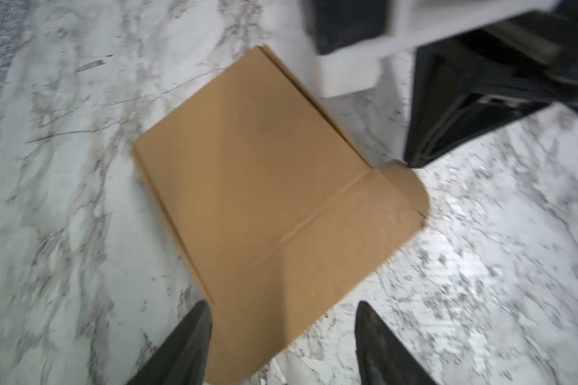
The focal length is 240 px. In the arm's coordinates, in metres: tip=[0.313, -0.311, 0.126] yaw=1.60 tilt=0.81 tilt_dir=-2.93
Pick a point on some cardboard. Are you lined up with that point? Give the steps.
Cardboard: pixel (285, 218)
Spot straight below the gripper: (294, 293)
Offset right in the picture ≈ -0.006 m
Offset up in the picture ≈ 0.045 m
Picture right, in the arm's axes = (cos(yaw), sin(yaw)) = (cos(1.60), sin(1.60)) = (-0.029, 1.000)
Picture up, in the arm's axes = (-sin(yaw), cos(yaw)) = (-1.000, -0.029)
Move = offset right × picture right + offset up × picture up = -0.006 × (-0.029, 1.000) + 0.045 × (-1.000, -0.029) = (-0.045, -0.007) m
New position = tip + move = (0.313, -0.311) + (-0.045, -0.007) = (0.268, -0.318) m
Length of the move = √((-0.045)² + (-0.007)²) = 0.046 m
Lined up (within 0.02 m)? 0.046 ≥ 0.02, so no
